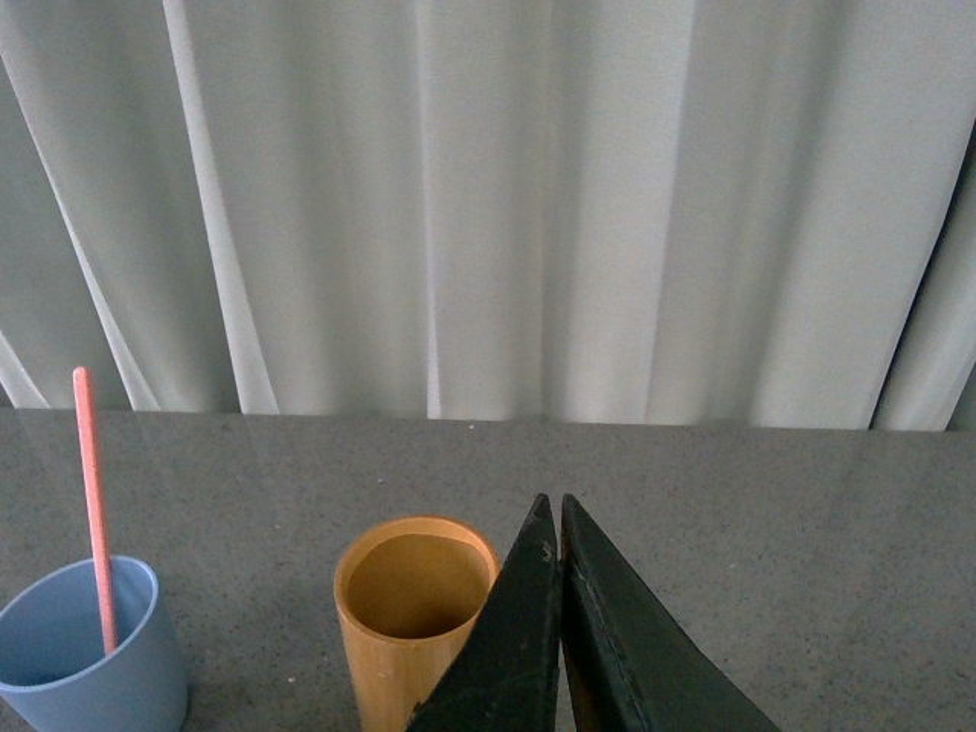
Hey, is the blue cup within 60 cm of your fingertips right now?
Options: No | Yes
Yes
